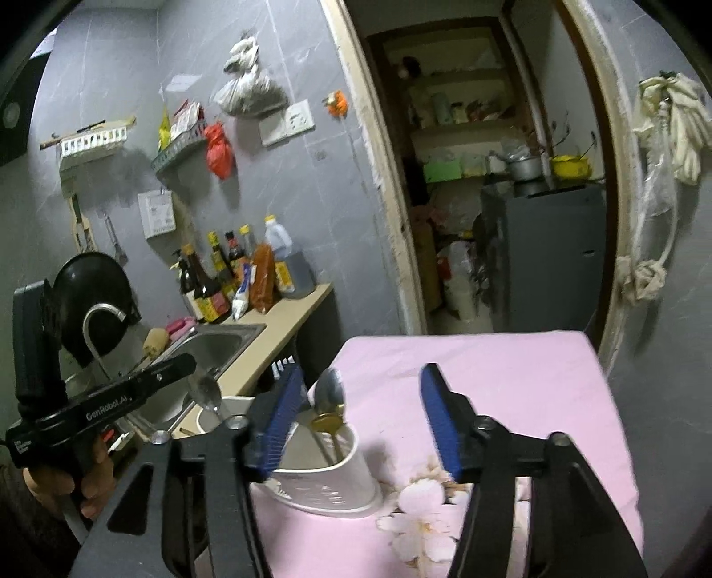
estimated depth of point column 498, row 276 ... 124.2 cm
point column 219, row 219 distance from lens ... 85.9 cm
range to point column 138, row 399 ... 11.7 cm
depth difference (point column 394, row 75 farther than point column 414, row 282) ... 60.2 cm
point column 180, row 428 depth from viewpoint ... 39.4 cm
